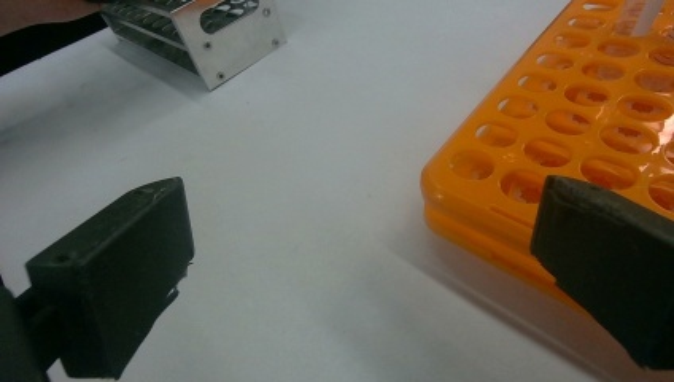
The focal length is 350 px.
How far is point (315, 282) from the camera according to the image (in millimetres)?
181

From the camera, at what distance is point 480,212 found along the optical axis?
5.35 inches

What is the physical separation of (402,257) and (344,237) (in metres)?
0.035

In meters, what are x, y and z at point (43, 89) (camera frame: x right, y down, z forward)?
(-0.344, -0.118, 0.403)

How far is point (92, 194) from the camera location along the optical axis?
26.4 cm

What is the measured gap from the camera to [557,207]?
0.251 ft

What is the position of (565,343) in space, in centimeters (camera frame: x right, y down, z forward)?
(9.4, 6.3, 14.2)

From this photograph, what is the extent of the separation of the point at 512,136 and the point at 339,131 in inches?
5.06

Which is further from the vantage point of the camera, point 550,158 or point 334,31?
point 334,31

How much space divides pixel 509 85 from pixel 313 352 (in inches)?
6.46

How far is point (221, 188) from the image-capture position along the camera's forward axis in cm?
24.1

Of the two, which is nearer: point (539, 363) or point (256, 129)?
point (539, 363)

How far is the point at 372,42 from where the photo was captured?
33.3cm

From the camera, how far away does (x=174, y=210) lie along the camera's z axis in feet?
0.257

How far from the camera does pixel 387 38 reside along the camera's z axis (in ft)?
1.090

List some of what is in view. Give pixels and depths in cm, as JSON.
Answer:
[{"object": "metal rack", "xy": [226, 35], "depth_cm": 31.6}, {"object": "orange rack", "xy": [574, 120], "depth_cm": 15.5}]

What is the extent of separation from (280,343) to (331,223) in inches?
2.77

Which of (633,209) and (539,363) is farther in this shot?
(539,363)
